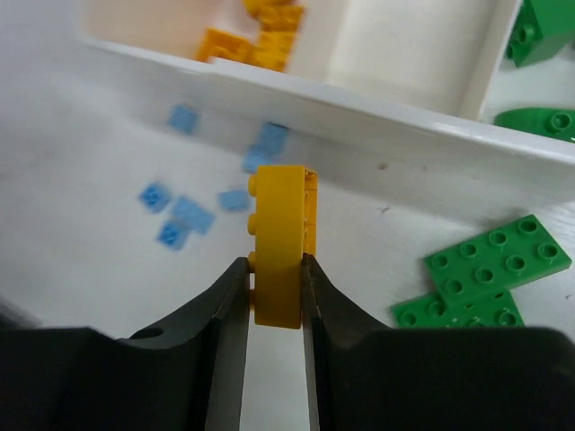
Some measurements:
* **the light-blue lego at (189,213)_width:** 1.8 centimeters
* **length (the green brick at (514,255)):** 6.3 centimeters
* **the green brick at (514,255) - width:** 3.2 centimeters
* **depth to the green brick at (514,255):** 18.0 centimeters
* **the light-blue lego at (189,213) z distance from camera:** 24.5 centimeters
